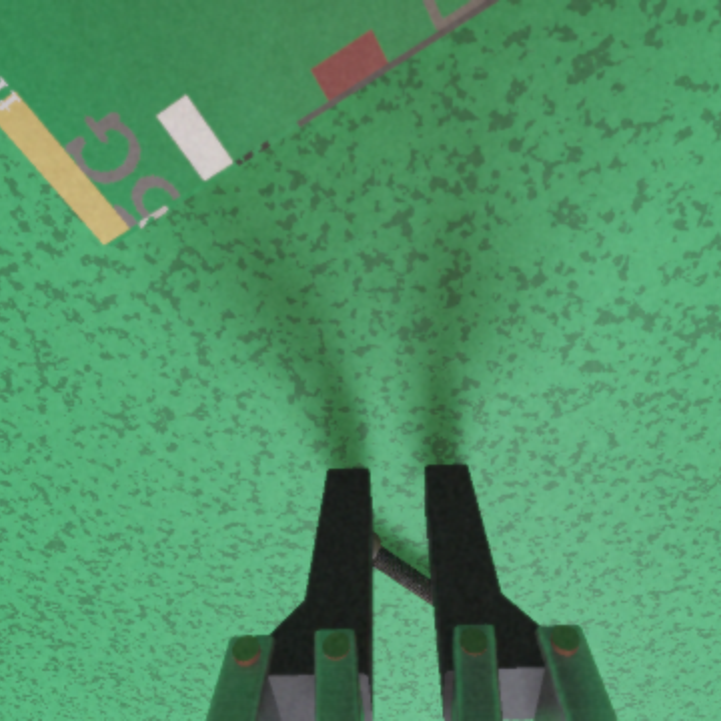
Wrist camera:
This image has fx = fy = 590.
### How far does the arm still need to advance before the fingertips are even with the point at (55, 485)?
1.1 cm

### How deep is the point at (517, 363) relative to the fingertips, in the gripper's pointing direction?
0.7 cm

### Check whether the end effector's approach axis comes within 2 cm of the point at (517, 363). (Y/N)
N

